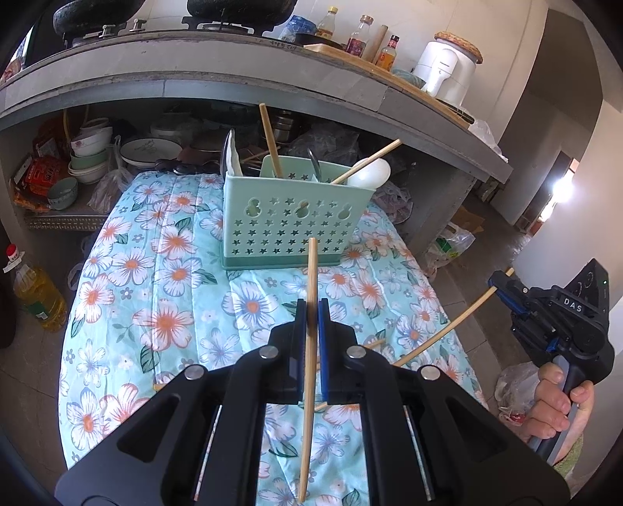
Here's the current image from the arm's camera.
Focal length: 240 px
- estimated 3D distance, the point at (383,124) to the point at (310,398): 48.3 cm
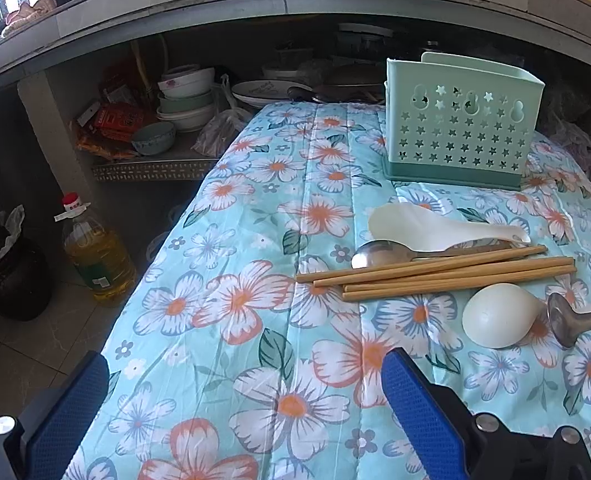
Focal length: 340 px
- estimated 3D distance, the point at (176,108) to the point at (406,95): 65.3 cm
